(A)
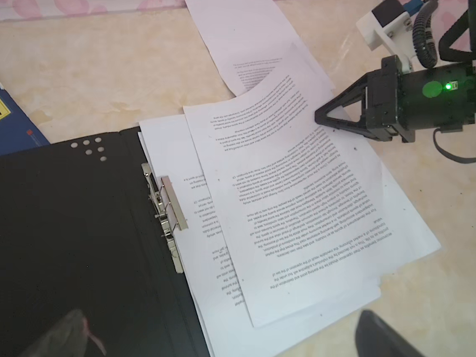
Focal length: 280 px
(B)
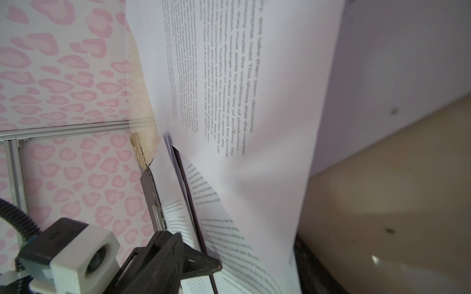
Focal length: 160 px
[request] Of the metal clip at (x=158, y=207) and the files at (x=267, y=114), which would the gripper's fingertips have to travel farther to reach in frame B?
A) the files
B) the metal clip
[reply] B)
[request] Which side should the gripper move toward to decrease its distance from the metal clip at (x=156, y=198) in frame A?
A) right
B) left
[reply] B)
